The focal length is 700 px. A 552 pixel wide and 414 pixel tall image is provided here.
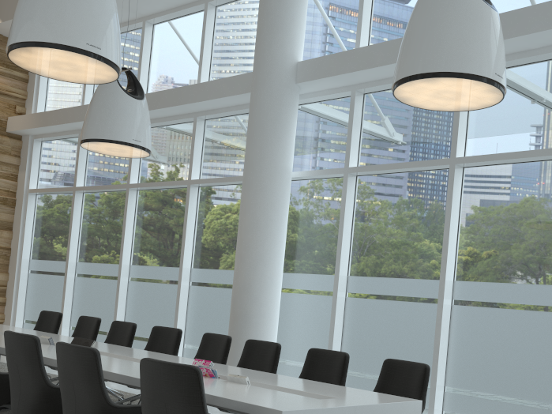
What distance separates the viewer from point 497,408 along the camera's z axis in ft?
23.9

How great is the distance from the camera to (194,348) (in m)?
10.9

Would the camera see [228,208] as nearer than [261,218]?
No

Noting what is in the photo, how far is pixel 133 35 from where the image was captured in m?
13.3

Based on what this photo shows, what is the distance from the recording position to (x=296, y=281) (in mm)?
9713

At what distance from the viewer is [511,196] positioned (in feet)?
25.1

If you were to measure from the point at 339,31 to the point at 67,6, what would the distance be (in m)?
5.10

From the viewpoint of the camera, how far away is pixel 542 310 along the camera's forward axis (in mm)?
7136

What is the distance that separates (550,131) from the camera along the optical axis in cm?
746

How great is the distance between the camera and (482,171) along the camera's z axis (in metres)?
7.97

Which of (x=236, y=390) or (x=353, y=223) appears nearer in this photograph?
(x=236, y=390)

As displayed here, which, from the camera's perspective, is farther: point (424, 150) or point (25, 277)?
point (25, 277)

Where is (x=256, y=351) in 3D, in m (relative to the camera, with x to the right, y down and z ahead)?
(-0.20, 1.42, 6.78)

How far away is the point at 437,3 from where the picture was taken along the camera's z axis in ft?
17.7

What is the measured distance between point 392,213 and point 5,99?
9.20m

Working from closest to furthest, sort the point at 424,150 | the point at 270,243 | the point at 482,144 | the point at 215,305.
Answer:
the point at 482,144, the point at 424,150, the point at 270,243, the point at 215,305

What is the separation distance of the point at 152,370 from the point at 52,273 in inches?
419

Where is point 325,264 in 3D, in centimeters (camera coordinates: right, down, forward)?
(67, 77, 941)

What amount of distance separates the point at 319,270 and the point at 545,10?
165 inches

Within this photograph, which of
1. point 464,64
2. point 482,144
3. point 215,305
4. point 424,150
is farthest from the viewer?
point 215,305

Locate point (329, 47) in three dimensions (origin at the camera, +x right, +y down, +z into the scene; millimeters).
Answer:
(751, -2199, 10023)

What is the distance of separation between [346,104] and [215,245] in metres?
3.05

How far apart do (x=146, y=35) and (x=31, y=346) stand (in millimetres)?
8925
